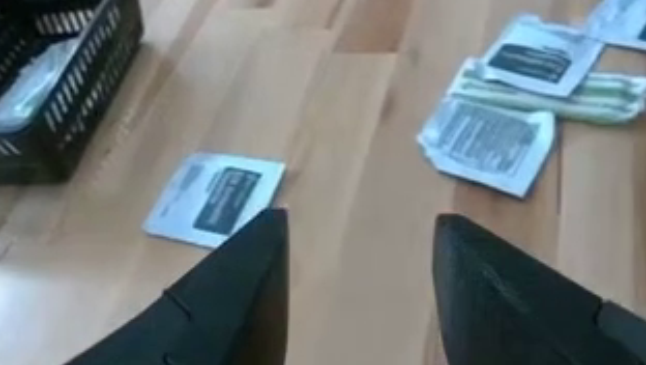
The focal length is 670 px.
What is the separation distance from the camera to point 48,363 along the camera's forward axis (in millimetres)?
289

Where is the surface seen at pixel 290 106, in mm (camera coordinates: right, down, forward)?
(-18, -41, 363)

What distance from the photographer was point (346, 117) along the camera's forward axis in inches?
13.73

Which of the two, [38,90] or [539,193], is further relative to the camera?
[38,90]

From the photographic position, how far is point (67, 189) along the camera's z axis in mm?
359

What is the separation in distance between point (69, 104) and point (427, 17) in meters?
0.21

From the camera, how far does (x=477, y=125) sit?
321 mm

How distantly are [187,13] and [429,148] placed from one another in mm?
217

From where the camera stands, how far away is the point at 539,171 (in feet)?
0.98

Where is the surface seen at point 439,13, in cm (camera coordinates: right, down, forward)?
(6.8, -9.9, 38.9)

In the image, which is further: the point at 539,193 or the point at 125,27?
the point at 125,27

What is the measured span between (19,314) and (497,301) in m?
0.28

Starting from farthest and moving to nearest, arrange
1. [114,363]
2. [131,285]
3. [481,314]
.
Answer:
[131,285]
[481,314]
[114,363]

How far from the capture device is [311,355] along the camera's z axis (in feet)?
0.87

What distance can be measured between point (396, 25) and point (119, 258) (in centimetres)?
20.2

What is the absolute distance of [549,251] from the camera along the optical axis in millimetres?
273

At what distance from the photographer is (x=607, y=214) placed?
27.8 cm

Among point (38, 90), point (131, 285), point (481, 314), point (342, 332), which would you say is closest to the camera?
point (481, 314)

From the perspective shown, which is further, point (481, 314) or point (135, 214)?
point (135, 214)

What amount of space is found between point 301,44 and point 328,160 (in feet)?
0.33

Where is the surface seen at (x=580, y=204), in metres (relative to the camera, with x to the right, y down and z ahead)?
(0.108, 0.009, 0.284)

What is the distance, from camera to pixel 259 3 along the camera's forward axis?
1.436 ft

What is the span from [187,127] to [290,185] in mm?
81
